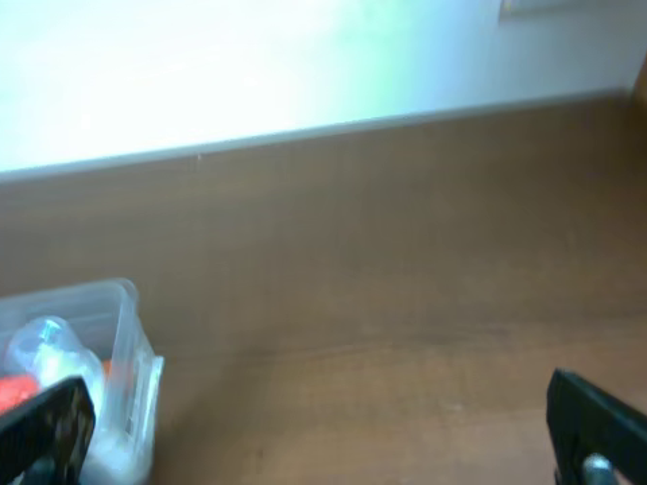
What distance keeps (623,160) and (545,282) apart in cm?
25.7

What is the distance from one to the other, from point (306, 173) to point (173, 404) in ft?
1.149

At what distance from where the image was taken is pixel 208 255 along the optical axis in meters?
0.492

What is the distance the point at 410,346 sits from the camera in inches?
15.18

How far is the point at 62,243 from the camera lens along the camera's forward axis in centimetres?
52.9

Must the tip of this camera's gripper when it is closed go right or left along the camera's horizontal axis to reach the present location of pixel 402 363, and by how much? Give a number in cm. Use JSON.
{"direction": "right", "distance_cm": 7.1}

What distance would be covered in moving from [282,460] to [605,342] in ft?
0.927

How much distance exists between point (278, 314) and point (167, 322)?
0.110 m

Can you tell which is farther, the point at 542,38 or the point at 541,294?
the point at 542,38

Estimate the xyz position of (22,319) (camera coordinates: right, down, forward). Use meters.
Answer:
(-0.247, 0.064, 0.344)

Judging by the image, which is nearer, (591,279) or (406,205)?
(591,279)

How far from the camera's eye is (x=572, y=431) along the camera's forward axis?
8.1cm

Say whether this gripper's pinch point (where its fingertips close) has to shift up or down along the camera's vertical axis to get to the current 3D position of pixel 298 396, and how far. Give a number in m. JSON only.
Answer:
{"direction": "down", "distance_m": 0.092}

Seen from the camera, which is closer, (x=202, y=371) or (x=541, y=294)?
(x=202, y=371)

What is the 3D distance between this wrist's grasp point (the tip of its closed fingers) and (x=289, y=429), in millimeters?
268

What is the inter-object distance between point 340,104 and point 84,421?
2.114 feet

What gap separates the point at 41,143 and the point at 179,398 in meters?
0.511

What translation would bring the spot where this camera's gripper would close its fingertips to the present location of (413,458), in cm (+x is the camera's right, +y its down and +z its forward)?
(6.9, 12.1, 22.2)

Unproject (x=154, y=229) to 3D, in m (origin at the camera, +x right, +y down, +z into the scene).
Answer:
(-0.212, -0.016, 0.535)

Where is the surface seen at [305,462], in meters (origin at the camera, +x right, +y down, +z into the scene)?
(-0.014, 0.161, 0.318)

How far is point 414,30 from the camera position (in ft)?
2.030

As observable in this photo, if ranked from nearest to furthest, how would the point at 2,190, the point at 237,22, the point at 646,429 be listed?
the point at 646,429, the point at 237,22, the point at 2,190

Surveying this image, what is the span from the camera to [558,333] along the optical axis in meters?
0.385

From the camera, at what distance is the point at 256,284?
0.454m

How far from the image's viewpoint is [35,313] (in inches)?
13.41

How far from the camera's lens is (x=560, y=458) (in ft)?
0.282

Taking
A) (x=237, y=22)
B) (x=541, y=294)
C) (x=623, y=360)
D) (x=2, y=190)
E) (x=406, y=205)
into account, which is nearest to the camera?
(x=623, y=360)
